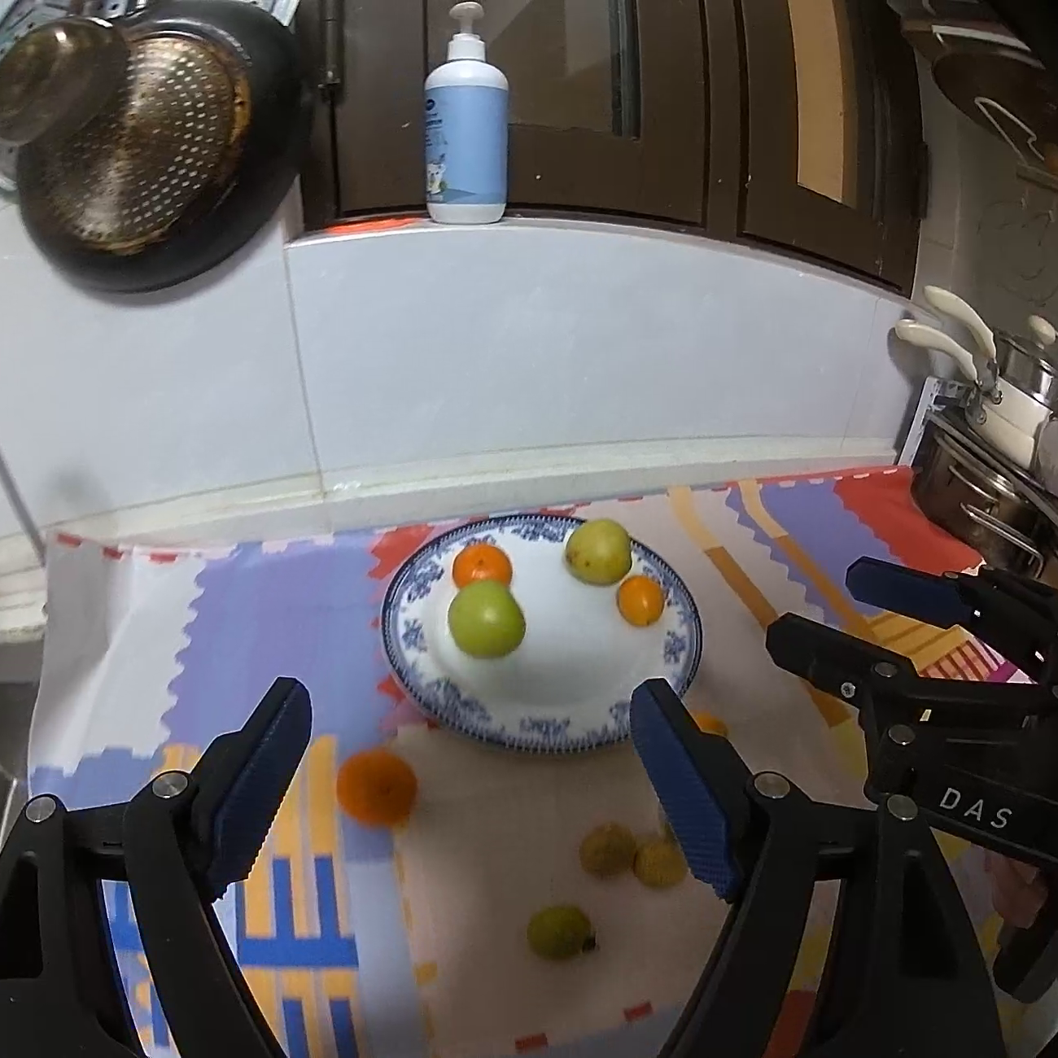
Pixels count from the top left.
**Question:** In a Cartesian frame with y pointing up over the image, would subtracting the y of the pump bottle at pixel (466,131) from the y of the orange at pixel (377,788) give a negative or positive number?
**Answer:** negative

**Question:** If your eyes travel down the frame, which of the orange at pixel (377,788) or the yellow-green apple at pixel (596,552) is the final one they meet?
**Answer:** the orange

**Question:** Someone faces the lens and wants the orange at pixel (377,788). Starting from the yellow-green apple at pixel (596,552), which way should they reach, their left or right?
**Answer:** right

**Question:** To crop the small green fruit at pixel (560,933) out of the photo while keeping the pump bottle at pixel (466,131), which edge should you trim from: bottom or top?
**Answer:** bottom

